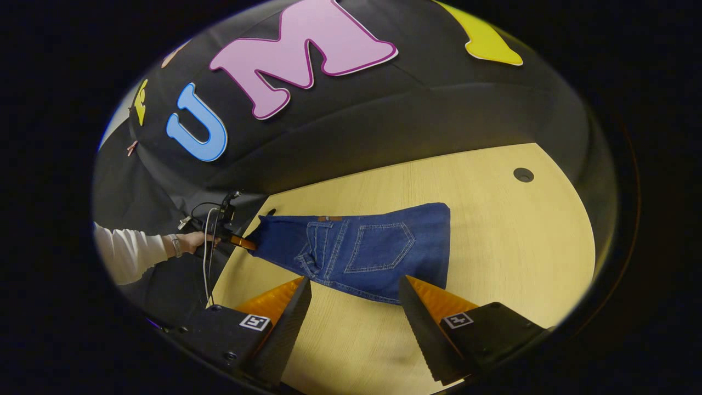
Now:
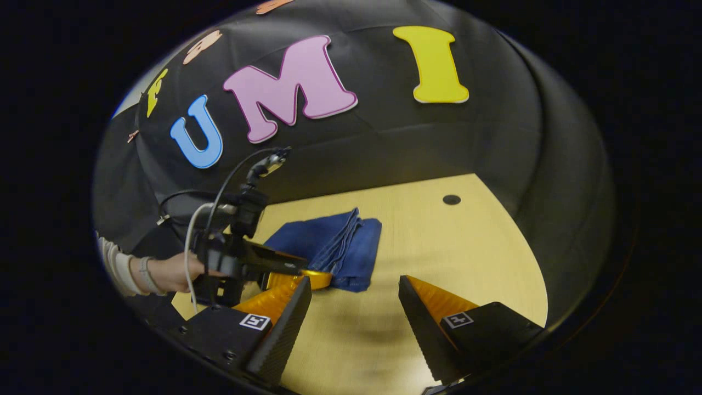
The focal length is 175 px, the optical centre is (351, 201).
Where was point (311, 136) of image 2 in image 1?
[341, 98]
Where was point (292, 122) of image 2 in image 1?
[308, 84]
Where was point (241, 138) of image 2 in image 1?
[246, 117]
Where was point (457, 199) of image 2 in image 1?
[529, 174]
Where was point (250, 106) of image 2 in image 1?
[248, 77]
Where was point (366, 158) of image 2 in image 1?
[417, 123]
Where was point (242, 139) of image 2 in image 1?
[247, 118]
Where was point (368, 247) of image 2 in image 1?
[442, 249]
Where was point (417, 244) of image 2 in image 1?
[497, 240]
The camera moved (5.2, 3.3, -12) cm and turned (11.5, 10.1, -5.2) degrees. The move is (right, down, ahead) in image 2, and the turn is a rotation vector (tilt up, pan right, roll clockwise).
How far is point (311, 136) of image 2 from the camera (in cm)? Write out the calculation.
Same point in image 1: (341, 98)
Lens distortion: too large to triangulate
Estimated depth: about 45.7 cm
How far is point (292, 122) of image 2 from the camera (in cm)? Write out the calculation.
Same point in image 1: (308, 84)
Lens distortion: too large to triangulate
Estimated depth: about 42.2 cm
